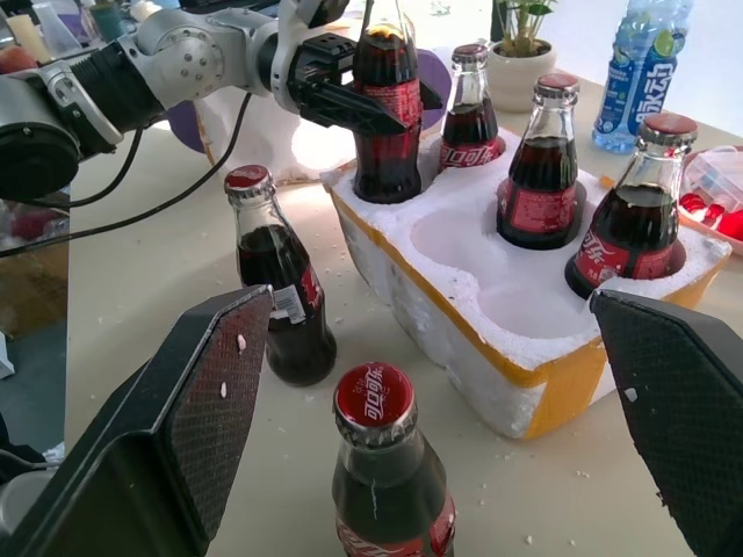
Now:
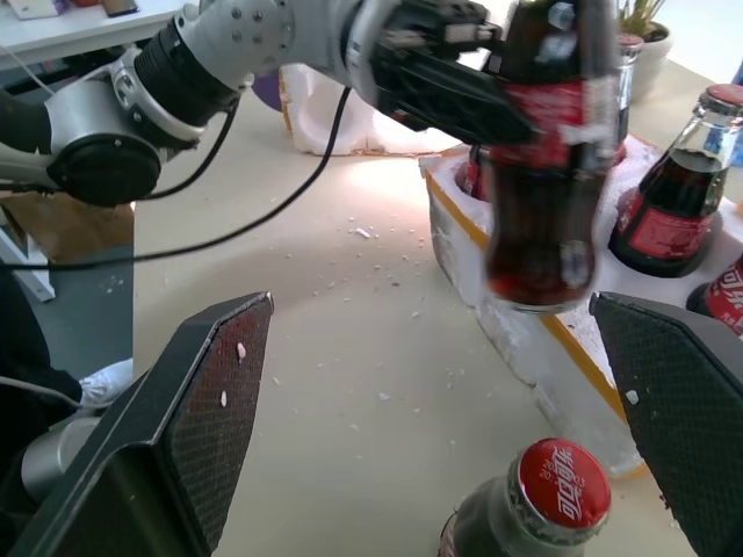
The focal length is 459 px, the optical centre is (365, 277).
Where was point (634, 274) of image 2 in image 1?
[520, 251]
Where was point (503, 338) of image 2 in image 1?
[412, 326]
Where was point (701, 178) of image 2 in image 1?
[551, 154]
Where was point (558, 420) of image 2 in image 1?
[465, 391]
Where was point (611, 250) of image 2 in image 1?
[499, 232]
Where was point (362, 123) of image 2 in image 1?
[283, 155]
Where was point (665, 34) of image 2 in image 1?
[549, 48]
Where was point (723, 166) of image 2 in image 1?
[569, 140]
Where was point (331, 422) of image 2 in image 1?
[259, 429]
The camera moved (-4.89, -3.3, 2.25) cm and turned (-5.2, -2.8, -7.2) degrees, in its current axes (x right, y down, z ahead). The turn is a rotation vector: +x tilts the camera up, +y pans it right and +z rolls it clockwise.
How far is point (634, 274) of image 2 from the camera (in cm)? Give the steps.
Match in image 1: (520, 251)
Lens distortion: small
Without the rotation = (520, 251) rotated by (5.2, 2.8, 7.2) degrees = (551, 230)
Shift in x = 551 − 634 = -83 px
Pixels from centre = 551 − 365 = 186 px
Depth = (focal length × move right − pixels from centre × move ahead) / shift = (459 × (-4.89) − 186 × 2.25) / (-83) = (-2244.51 − 418.5) / (-83) = -2663.01 / (-83) = 32.1 cm
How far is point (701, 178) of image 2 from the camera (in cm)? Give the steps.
Match in image 1: (551, 154)
Lens distortion: small
Without the rotation = (551, 154) rotated by (5.2, 2.8, 7.2) degrees = (601, 132)
Shift in x = 601 − 701 = -100 px
Pixels from centre = 601 − 365 = 236 px
Depth = (focal length × move right − pixels from centre × move ahead) / shift = (459 × (-4.89) − 236 × 2.25) / (-100) = (-2244.51 − 531) / (-100) = -2775.51 / (-100) = 27.8 cm
